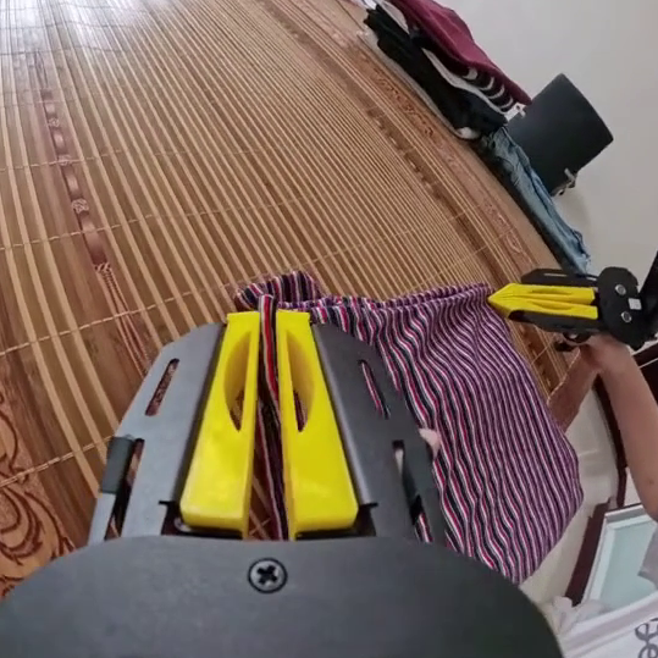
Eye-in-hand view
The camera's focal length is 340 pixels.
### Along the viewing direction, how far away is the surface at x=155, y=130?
9.9 inches

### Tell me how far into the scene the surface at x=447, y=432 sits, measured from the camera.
11.4 inches

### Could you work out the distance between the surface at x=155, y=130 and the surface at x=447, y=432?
14.7 inches

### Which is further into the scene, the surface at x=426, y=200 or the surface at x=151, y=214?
the surface at x=426, y=200

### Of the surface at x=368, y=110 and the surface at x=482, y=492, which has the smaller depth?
the surface at x=482, y=492

